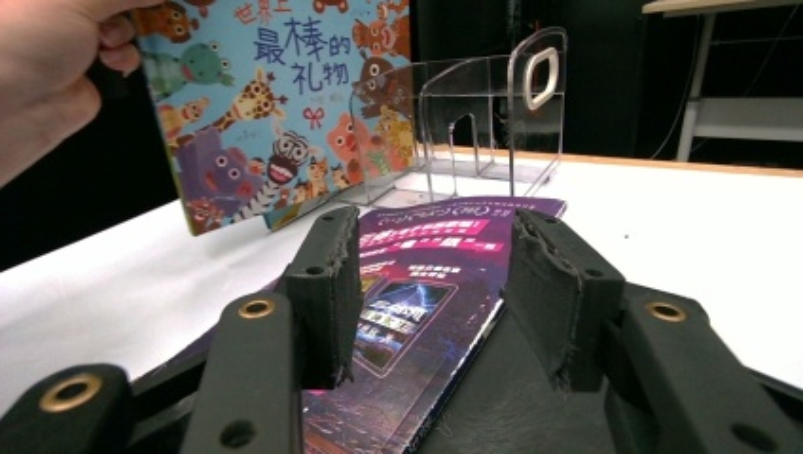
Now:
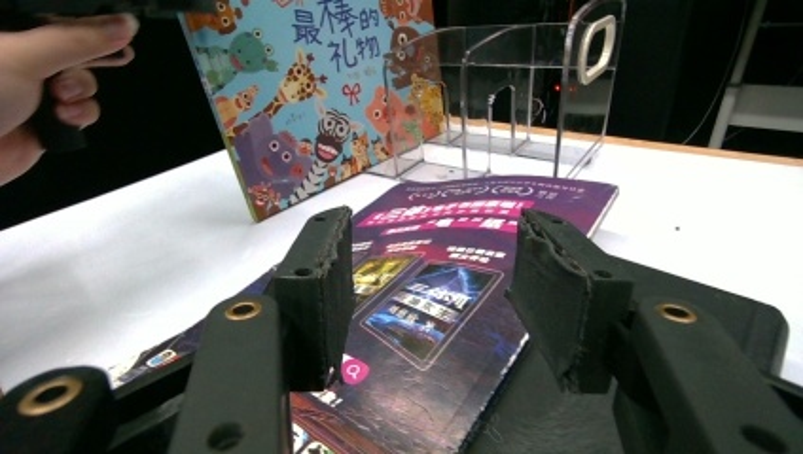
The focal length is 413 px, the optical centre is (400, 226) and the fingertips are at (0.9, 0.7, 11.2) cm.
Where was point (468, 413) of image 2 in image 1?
[420, 411]
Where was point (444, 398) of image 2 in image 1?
[399, 400]
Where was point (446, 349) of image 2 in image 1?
[403, 357]
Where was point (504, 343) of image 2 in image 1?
[455, 348]
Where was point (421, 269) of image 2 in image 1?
[384, 288]
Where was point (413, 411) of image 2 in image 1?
[371, 413]
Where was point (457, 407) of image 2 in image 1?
[410, 407]
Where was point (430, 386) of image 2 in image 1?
[388, 391]
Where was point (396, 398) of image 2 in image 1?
[357, 403]
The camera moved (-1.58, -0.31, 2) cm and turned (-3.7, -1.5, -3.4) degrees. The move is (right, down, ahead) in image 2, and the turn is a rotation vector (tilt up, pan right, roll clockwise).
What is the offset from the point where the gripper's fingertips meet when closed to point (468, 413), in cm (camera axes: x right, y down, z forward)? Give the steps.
Match in image 1: (420, 411)
Lens distortion: small
With the camera's turn undone = (420, 411) rotated by (3.7, 1.5, 3.4) degrees = (420, 381)
Shift in x = 420 - 468 = -48 px
Pixels from centre = 420 - 400 = 20 px
Depth = (focal length · move right - pixels from centre · move ahead) / shift = (413 · (-1.58) - 20 · 2) / (-48) = (-652.54 - 40) / (-48) = -692.54 / (-48) = 14.4 cm
Right of the camera = (x - centre x) · depth / focal length = (468 - 400) · 14.4 / 413 = 2.4 cm
Down from the camera = (y - centre y) · depth / focal length = (413 - 226) · 14.4 / 413 = 6.5 cm
From the fingertips = (right, down, depth) - fingertips = (2.4, 6.5, 14.4) - (0.9, 0.7, 11.2) = (1.5, 5.8, 3.2) cm
If I closed now, would that point be between the fingertips? no
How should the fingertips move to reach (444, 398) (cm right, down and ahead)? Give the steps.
Match in image 1: (399, 400)
Lens distortion: small
With the camera's turn undone = (399, 400) rotated by (3.7, 1.5, 3.4) degrees = (400, 369)
Shift in x = 400 - 444 = -44 px
Pixels from centre = 400 - 400 = 0 px
Depth = (focal length · move right - pixels from centre · move ahead) / shift = (413 · (-1.58) - 0 · 2) / (-44) = (-652.54 - 0) / (-44) = -652.54 / (-44) = 14.8 cm
Right of the camera = (x - centre x) · depth / focal length = (444 - 400) · 14.8 / 413 = 1.6 cm
Down from the camera = (y - centre y) · depth / focal length = (398 - 226) · 14.8 / 413 = 6.2 cm
From the fingertips = (right, down, depth) - fingertips = (1.6, 6.2, 14.8) - (0.9, 0.7, 11.2) = (0.7, 5.5, 3.6) cm
If I closed now, would that point be between the fingertips? no
